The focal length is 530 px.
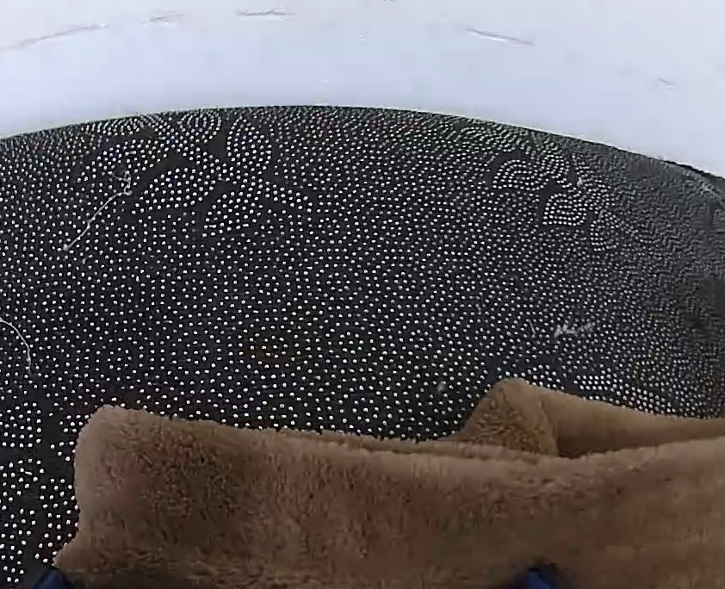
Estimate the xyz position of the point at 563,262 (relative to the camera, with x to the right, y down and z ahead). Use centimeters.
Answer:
(9.6, -1.9, 24.1)

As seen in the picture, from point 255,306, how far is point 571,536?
0.129 meters

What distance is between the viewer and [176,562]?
0.105 m

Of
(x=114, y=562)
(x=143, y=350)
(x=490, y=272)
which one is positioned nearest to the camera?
(x=114, y=562)

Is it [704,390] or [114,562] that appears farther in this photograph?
[704,390]

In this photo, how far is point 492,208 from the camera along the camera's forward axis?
0.250 metres

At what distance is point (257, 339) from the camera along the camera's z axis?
0.179m

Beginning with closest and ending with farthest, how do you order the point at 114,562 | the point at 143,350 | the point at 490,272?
the point at 114,562 < the point at 143,350 < the point at 490,272

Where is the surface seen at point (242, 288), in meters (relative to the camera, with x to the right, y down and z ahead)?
(-0.044, -0.003, 0.192)

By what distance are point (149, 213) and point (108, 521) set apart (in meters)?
0.136

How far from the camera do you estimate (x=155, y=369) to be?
0.164m

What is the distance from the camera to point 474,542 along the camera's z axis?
0.115m

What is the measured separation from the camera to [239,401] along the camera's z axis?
6.44 inches

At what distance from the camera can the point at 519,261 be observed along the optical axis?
0.766 feet

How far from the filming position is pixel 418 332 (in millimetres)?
196

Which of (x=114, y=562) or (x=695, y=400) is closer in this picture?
(x=114, y=562)

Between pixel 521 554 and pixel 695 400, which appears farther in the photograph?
pixel 695 400

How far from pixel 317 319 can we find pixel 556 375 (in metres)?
0.097

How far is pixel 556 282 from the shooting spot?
0.232 m

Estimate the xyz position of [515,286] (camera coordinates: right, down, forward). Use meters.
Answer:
(0.066, -0.005, 0.224)

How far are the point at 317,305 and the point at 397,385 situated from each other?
0.042 meters

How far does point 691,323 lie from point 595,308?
0.069m

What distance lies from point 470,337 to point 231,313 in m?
0.090
